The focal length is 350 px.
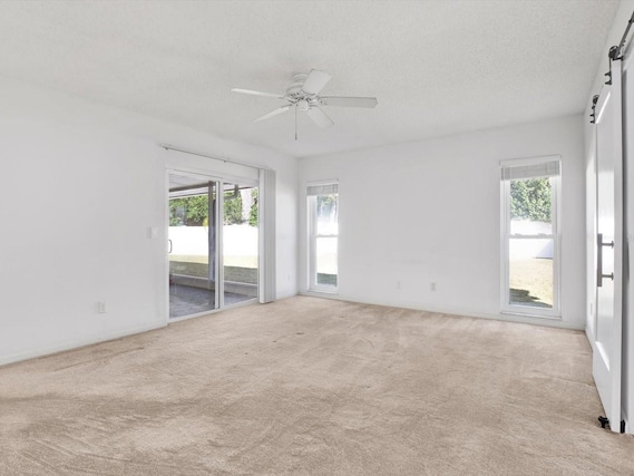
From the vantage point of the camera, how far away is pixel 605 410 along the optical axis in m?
2.29

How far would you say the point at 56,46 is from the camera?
271cm

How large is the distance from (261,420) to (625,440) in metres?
2.12

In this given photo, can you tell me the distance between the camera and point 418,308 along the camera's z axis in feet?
18.1

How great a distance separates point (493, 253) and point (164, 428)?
4465 millimetres

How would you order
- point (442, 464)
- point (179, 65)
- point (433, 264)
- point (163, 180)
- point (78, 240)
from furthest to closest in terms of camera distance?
point (433, 264) → point (163, 180) → point (78, 240) → point (179, 65) → point (442, 464)

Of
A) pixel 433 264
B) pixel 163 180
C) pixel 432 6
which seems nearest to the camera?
pixel 432 6

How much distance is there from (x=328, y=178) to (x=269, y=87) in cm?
313

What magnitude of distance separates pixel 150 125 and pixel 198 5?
2.53 m

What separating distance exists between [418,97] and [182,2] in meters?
2.48

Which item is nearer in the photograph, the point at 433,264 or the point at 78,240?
the point at 78,240

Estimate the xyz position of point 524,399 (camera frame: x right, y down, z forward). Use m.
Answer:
(1.48, 1.16, 2.53)

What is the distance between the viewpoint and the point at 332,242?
655cm

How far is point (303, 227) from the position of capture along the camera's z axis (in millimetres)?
6805

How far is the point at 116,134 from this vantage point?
406 cm

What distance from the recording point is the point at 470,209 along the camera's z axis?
508 centimetres

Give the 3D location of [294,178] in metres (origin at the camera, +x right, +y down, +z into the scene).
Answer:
(-0.44, -1.15, 6.79)

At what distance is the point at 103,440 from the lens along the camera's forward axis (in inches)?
78.7

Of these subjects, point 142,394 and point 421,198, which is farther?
point 421,198

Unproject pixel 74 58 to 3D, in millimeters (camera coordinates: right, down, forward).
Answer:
(-2033, -1501, 2900)

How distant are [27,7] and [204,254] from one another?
348 cm

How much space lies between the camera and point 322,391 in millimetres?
2653

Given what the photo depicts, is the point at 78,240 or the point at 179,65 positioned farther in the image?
the point at 78,240
